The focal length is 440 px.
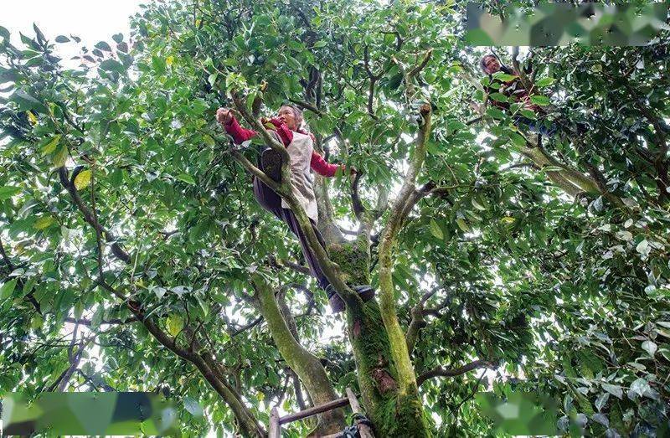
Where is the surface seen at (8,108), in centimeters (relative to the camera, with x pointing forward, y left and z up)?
(174, 130, 44)

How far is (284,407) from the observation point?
403 centimetres

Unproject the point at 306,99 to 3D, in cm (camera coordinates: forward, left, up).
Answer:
(355, 24, 97)

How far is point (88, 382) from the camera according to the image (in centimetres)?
231

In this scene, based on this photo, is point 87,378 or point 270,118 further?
point 270,118

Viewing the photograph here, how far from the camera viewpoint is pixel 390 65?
272 centimetres

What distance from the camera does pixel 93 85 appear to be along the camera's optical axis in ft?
6.92

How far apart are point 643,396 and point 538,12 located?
1665 millimetres

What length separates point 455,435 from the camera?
269 cm

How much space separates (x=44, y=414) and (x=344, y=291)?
1350mm

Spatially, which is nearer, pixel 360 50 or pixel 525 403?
pixel 525 403

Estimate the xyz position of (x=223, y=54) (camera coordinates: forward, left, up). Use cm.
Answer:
(287, 74, 109)

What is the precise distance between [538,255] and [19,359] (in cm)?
335

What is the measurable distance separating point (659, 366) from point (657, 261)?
0.52 m

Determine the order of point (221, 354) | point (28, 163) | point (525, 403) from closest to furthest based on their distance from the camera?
point (525, 403) → point (28, 163) → point (221, 354)

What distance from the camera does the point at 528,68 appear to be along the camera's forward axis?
11.2 ft

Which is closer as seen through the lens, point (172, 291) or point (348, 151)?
point (172, 291)

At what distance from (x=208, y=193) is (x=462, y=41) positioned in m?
2.70

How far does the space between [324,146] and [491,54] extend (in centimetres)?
167

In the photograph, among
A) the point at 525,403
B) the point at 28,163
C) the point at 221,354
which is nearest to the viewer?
the point at 525,403

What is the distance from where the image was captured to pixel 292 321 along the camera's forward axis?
3.58 m

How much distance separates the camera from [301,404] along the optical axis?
361 centimetres

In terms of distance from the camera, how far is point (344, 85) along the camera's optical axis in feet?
11.8
